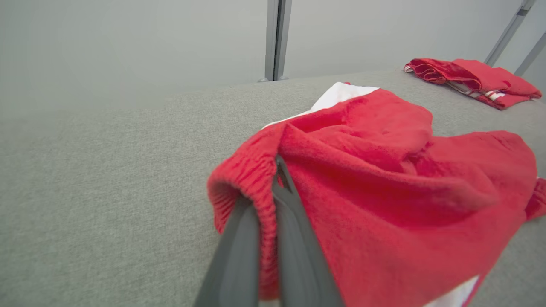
proximity winner point (403, 30) vs point (88, 269) = point (88, 269)
z offset point (155, 124) from point (105, 186) (m) = 0.071
depth reading for point (506, 124) (m) = 0.282
depth reading for point (179, 237) (m) = 0.147
point (251, 194) camera range (m) = 0.073
3D dist point (403, 30) to point (251, 194) (m) = 0.907
